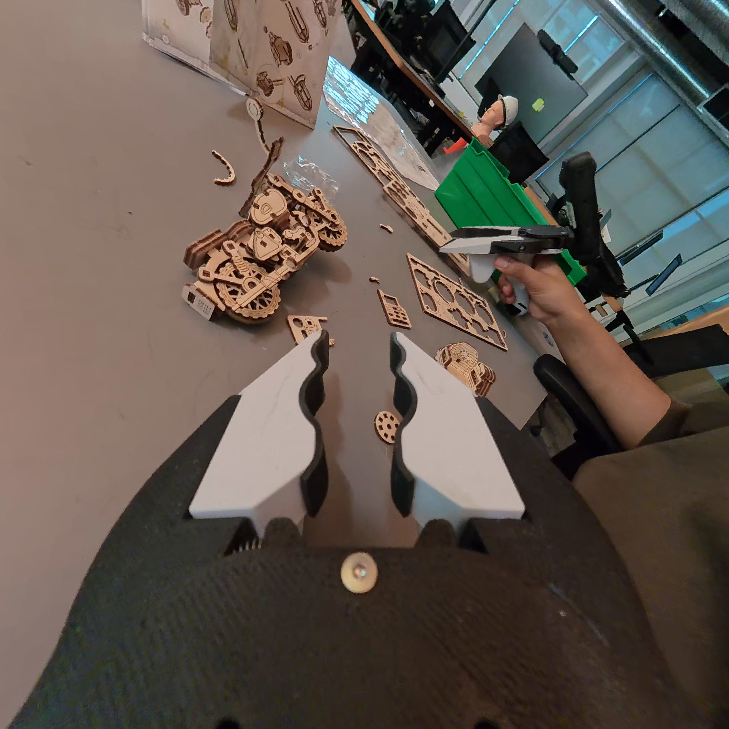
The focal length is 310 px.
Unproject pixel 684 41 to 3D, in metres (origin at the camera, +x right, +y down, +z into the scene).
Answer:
(4.072, -4.110, 3.888)

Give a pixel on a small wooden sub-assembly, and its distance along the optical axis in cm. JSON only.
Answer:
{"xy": [467, 366], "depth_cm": 24.6}

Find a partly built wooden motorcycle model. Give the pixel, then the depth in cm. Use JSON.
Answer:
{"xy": [260, 252], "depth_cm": 16.2}

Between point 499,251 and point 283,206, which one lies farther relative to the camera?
point 499,251

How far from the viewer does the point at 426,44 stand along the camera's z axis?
2274mm

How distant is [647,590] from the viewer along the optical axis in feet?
0.68

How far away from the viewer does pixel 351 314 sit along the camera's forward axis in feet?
0.77

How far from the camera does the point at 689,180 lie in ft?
15.81

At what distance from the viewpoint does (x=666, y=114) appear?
188.74 inches

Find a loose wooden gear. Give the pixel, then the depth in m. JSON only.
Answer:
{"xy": [386, 426], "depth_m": 0.199}

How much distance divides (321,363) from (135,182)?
0.16m

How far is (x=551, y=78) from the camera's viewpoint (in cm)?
446.8

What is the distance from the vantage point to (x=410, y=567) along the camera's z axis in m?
0.05

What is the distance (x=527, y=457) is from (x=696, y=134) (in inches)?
302.38

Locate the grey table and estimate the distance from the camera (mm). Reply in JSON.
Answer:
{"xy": [79, 276], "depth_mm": 129}

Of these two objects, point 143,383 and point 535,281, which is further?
point 535,281

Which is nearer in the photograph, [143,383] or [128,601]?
[128,601]

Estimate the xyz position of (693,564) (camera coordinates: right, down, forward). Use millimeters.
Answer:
(227, 138, 211)

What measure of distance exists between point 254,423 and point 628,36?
7.32 metres

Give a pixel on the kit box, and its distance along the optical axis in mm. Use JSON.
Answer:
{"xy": [252, 47], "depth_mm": 284}

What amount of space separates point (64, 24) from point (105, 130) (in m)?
0.10

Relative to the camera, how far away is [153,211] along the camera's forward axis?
169 millimetres
